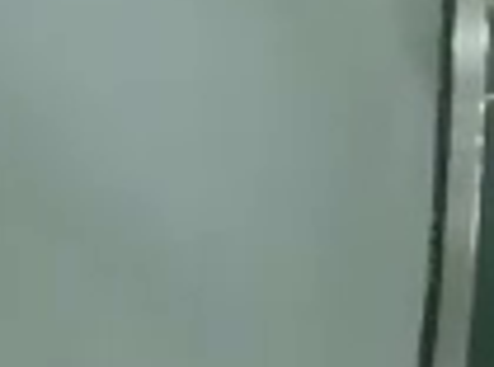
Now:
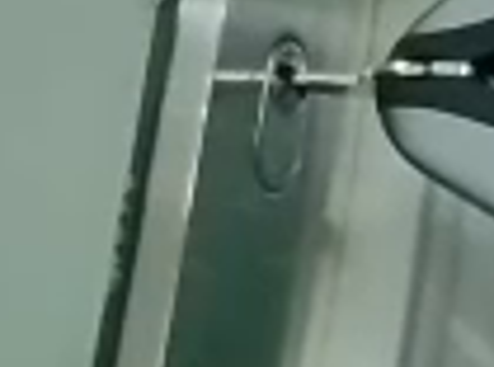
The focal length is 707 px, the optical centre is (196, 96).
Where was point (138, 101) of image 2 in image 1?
[433, 160]
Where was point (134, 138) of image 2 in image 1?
[433, 186]
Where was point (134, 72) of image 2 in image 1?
[426, 140]
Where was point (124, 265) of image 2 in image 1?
[437, 270]
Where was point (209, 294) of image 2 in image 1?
[493, 284]
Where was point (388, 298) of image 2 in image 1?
out of view
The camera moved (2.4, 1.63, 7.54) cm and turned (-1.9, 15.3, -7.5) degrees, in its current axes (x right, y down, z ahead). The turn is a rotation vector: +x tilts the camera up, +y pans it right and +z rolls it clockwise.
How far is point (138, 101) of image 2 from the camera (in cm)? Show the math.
In image 1: (433, 160)
Lens distortion: too large to triangulate
Depth ≈ 14.6 cm
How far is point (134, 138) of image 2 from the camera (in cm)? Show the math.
In image 1: (433, 186)
Lens distortion: too large to triangulate
Depth ≈ 14.5 cm
